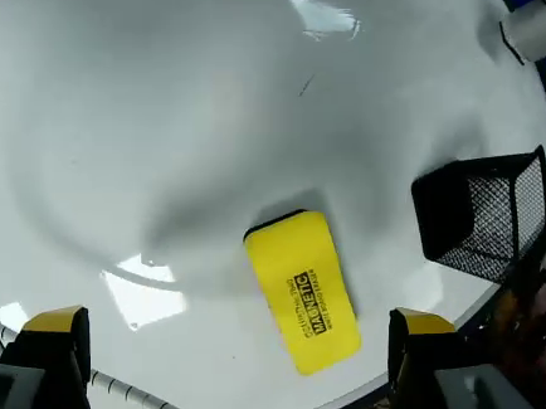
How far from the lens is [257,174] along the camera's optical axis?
0.169 meters

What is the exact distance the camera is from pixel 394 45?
18.6 centimetres

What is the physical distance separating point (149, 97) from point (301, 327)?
0.181 meters

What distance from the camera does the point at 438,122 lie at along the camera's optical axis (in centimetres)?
19.7

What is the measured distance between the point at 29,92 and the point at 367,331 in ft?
1.123

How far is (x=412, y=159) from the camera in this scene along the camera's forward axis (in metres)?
0.192

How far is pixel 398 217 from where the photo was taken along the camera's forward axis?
0.191 m

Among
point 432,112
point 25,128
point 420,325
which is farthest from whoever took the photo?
point 432,112

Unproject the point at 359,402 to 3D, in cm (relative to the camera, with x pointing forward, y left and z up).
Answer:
(19.8, -9.2, -19.3)

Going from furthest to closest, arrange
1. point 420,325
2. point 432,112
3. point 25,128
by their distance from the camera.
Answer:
point 432,112
point 25,128
point 420,325

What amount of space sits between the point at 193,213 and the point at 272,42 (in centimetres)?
13.4

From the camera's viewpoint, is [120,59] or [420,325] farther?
[120,59]

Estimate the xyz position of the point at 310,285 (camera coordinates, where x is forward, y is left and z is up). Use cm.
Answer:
(15.5, -2.3, -4.8)

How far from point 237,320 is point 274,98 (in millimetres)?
154

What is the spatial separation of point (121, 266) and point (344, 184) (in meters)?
0.163

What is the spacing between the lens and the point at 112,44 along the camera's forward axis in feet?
0.473

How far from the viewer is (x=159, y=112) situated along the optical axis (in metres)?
0.155

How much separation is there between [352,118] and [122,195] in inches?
6.64

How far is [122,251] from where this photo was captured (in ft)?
0.506

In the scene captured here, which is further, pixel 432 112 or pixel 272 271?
pixel 432 112

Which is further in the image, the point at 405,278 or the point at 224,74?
the point at 405,278

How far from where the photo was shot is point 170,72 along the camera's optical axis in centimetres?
15.5

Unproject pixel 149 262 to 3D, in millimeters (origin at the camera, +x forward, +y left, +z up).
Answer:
(158, 81, -39)
